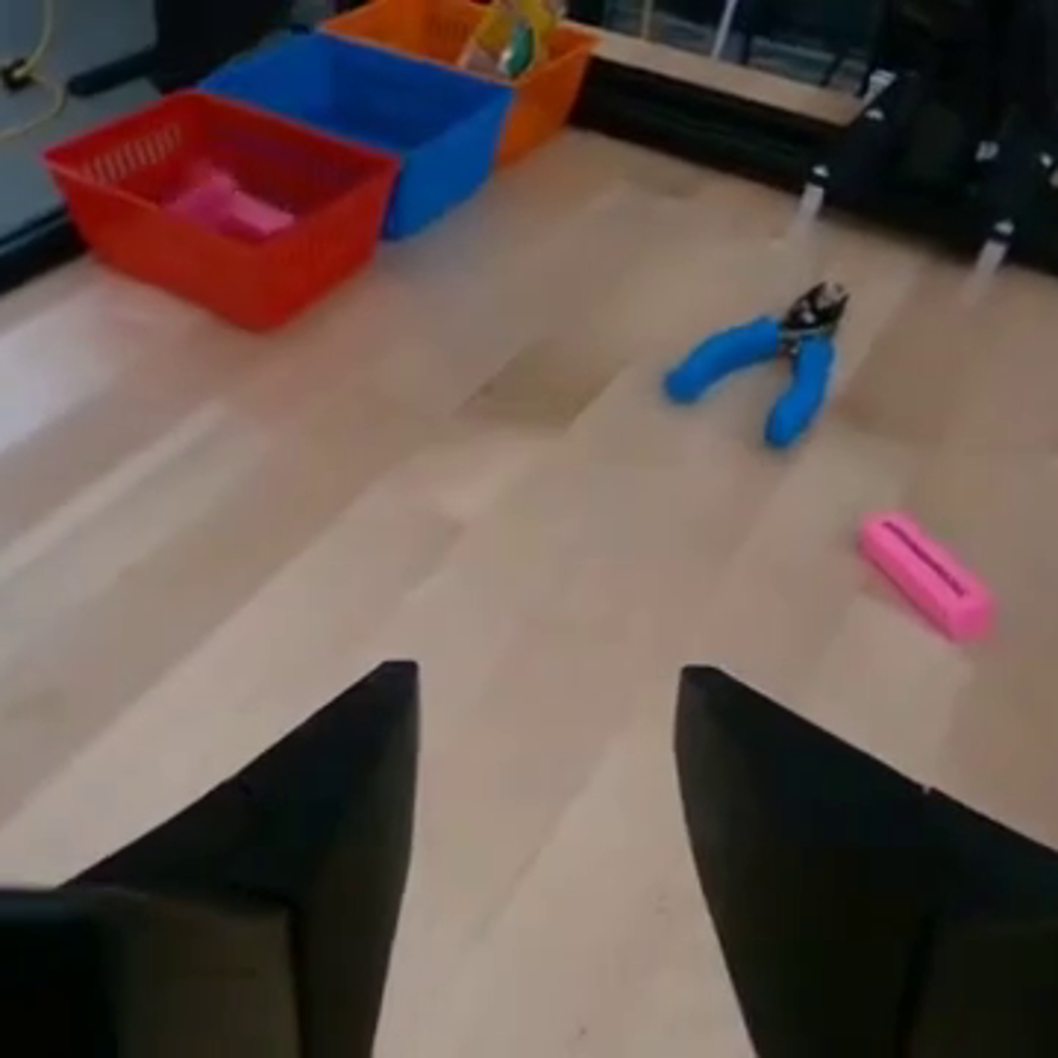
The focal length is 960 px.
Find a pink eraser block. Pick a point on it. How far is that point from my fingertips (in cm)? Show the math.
Where the fingertips would meet: at (543, 706), depth ≈ 11.0 cm
Pink eraser block: at (938, 586), depth ≈ 36.1 cm
Ahead = object depth - fingertip depth = 36.1 - 11.0 = 25.1 cm
Right of the fingertips ≈ 17.4 cm
Down from the fingertips ≈ -0.1 cm
Total distance = √(ahead² + right² + down²) = √(25.1² + 17.4² + (-0.1)²) = 30.5 cm
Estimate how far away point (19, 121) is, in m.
2.450
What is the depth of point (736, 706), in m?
0.093
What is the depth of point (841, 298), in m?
0.495
